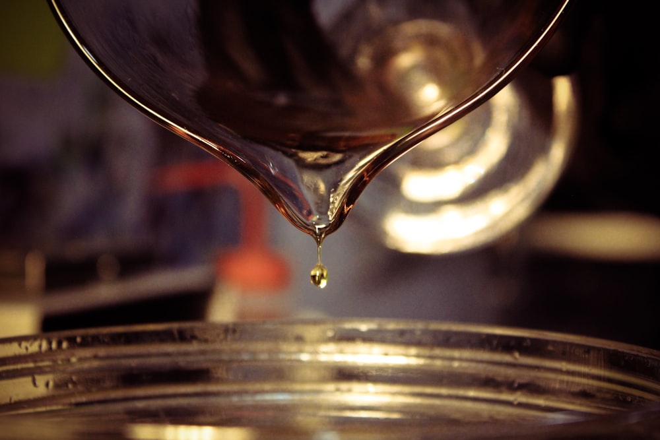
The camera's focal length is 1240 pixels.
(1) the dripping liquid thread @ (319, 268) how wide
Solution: About 0.4 centimeters.
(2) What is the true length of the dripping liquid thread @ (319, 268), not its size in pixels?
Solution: About 1.2 centimeters.
